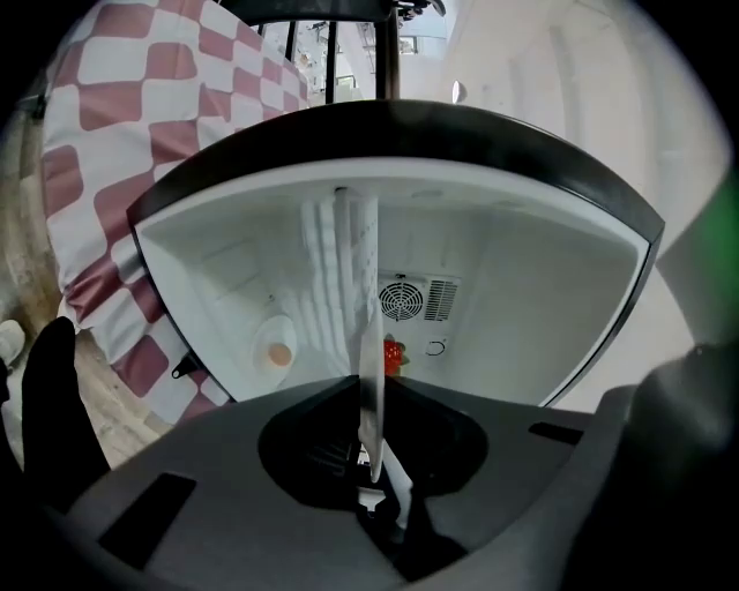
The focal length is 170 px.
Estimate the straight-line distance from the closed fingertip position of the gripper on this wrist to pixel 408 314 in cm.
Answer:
21.9

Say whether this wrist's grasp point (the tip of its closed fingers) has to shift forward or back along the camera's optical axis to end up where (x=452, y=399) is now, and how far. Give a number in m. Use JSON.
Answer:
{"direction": "back", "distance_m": 0.044}

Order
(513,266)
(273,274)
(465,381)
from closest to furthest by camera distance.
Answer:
(513,266), (465,381), (273,274)

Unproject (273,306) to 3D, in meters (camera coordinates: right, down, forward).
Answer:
(-0.189, 0.026, 0.319)

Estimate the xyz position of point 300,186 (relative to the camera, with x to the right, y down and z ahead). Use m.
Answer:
(-0.029, -0.047, 0.066)

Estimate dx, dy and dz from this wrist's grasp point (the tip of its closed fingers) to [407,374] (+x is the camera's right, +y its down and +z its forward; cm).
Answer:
(7.7, 12.6, 25.0)

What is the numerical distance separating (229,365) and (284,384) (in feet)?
0.482

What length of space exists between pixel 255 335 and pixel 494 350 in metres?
0.380

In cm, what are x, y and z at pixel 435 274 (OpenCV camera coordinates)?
(11.1, -3.2, 27.6)

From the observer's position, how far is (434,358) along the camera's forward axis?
1.215 feet

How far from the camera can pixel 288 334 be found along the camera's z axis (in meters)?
0.347

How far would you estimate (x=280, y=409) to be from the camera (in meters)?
0.059

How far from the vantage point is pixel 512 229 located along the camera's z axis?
17.5cm

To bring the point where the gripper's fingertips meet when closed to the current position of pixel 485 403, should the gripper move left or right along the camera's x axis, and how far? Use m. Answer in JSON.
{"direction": "right", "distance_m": 0.042}

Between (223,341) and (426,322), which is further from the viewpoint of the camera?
(426,322)

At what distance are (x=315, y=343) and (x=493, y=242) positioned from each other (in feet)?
1.392

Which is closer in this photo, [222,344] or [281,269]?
[222,344]

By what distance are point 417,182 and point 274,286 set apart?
33.4 centimetres

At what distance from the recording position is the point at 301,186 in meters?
0.067

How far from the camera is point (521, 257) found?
16.2cm

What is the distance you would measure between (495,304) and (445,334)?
14.2 cm

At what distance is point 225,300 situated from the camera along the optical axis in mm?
211

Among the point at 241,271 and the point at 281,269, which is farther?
the point at 281,269

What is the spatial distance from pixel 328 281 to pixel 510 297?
29.0 cm

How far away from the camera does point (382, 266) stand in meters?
0.284

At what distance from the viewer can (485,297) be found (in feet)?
0.787

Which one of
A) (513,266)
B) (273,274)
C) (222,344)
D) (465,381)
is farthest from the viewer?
(273,274)
